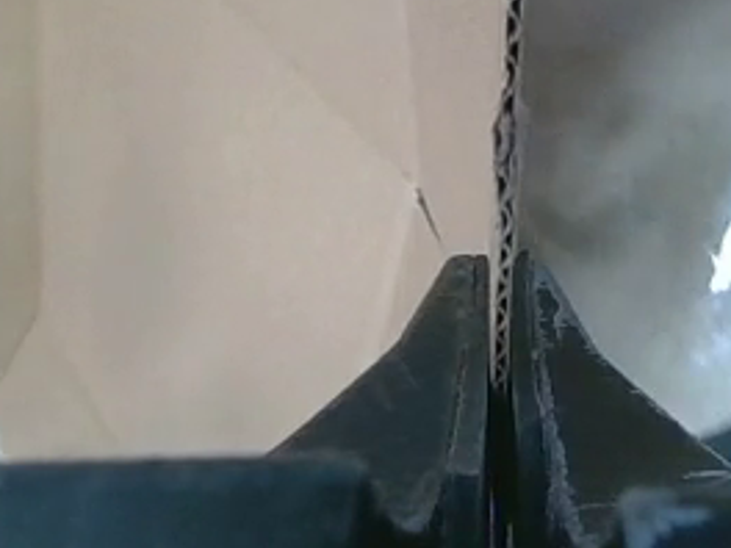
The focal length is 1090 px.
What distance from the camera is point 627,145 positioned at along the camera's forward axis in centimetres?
34.6

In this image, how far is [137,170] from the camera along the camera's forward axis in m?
0.465

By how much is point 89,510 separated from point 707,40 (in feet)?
1.025

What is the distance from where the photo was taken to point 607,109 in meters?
0.345

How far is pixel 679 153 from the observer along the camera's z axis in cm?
33.7

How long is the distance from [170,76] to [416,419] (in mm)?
360

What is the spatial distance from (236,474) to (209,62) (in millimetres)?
393

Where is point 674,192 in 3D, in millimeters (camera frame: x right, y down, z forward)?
(100, -26, 343)

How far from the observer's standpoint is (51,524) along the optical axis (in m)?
0.036

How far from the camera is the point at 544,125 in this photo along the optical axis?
360mm

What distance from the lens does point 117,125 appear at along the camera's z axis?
46.2 cm

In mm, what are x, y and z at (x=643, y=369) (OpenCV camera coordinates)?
(97, 33, 376)

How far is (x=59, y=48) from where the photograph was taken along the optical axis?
18.40 inches

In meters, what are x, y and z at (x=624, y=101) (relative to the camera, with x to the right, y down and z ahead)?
(0.083, -0.055, 0.340)

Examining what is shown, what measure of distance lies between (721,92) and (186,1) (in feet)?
0.662

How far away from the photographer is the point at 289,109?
401 millimetres

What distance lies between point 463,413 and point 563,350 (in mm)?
19
